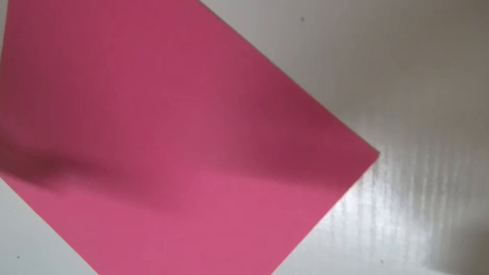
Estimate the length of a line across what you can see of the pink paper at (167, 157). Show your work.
Actual span ≈ 13.7 cm
Edge pixels: (7, 20), (285, 257)
Apparent span = √((285 - 7)² + (257 - 20)²) = 365 px
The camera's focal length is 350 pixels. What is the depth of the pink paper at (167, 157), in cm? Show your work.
Distance from the camera = focal length × actual span / apparent span = 350 × 13.7 / 365 = 13.1 cm
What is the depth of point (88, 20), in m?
0.123
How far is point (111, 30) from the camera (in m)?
0.121
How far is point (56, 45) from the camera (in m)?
0.132
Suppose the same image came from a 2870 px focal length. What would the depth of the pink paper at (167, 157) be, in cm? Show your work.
Distance from the camera = focal length × actual span / apparent span = 2870 × 13.7 / 365 = 107.7 cm
